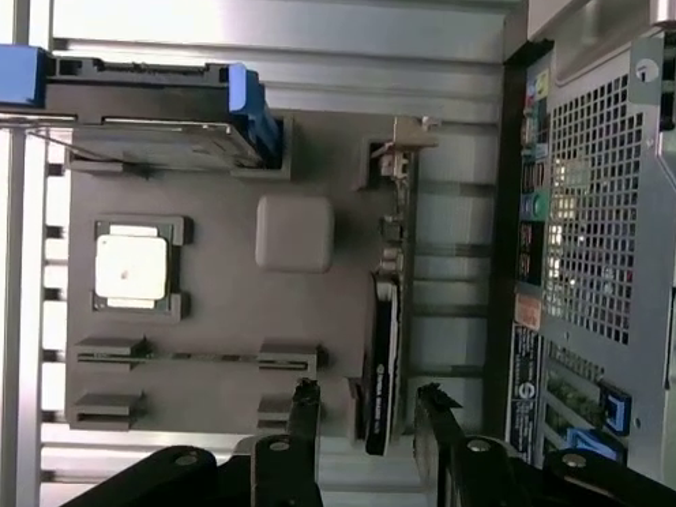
Could you work out the distance between point 166,142 and point 305,19? Measure in inches. Number only.
6.4
Give me the range from the camera to point 305,19. Measure in inches. Number only.
13.4
Quick one: depth of point 112,341? Measure in inches. Number only.
13.1
Estimate how far from the lens point 124,376 is. Measure in inches. Number only.
13.5
How far away does point 526,423 sit from the point where this was shot? Measure in inches. Number only.
13.4
Which object, point 146,161 or point 469,235, has more distance to the camera?
point 469,235
Depth to point 166,142, please. Measure in inches. Number only.
8.9
